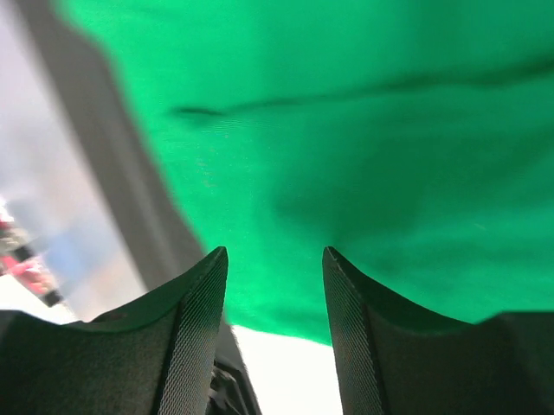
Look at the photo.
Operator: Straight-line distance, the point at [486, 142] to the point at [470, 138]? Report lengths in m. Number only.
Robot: 0.005
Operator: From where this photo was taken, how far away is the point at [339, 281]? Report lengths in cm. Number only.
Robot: 10.9
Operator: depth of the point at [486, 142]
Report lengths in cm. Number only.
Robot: 10.3
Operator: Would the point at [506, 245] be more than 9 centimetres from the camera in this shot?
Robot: yes
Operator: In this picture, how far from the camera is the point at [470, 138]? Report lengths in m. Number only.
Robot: 0.105
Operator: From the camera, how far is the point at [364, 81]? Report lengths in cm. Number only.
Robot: 11.6
